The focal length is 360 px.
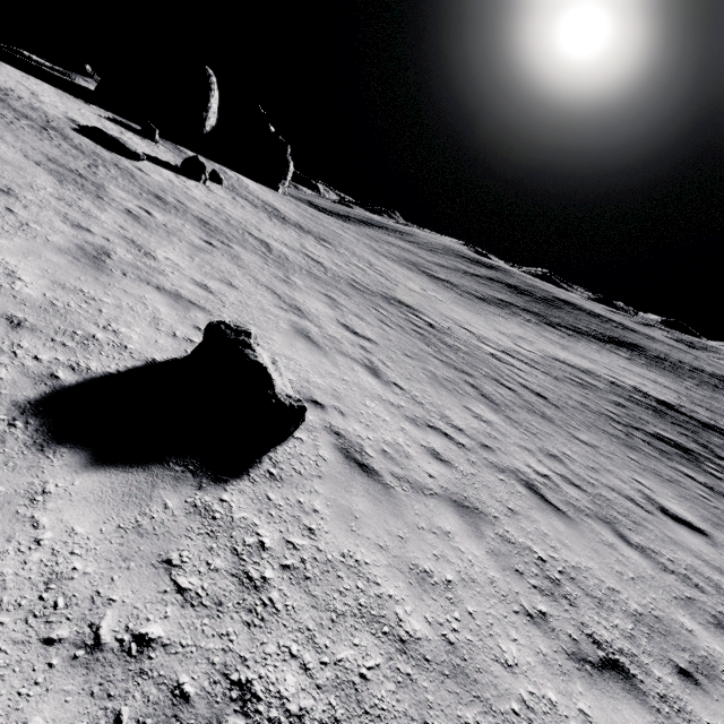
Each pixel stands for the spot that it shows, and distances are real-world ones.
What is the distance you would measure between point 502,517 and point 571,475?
4176mm

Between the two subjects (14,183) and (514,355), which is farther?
(514,355)

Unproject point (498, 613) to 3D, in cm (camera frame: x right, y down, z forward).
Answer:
(146, 269, 387)

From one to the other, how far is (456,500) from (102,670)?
14.7 feet

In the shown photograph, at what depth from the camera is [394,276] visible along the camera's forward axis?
29.0 meters

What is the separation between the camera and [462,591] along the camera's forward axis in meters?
3.89

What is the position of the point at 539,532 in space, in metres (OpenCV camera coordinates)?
(2.82, 2.71, 5.77)

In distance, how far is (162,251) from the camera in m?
8.30

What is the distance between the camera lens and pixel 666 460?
13.8 meters

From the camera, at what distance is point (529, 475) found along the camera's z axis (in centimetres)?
756

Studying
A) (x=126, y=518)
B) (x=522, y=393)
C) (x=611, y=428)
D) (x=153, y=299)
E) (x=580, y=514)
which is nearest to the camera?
(x=126, y=518)

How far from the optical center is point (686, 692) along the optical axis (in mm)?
4199

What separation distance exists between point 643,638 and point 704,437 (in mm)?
21414

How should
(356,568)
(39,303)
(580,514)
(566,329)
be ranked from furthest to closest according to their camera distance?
(566,329)
(580,514)
(39,303)
(356,568)

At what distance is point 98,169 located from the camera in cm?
1179

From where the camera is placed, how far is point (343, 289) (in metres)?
15.7

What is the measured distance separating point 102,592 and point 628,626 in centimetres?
606

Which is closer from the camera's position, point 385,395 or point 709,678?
point 709,678

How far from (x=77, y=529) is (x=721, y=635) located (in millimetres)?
8783

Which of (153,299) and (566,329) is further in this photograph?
(566,329)

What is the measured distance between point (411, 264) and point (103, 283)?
124 ft

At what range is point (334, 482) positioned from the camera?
4.37 m

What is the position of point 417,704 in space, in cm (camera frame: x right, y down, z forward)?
(41, 253, 268)
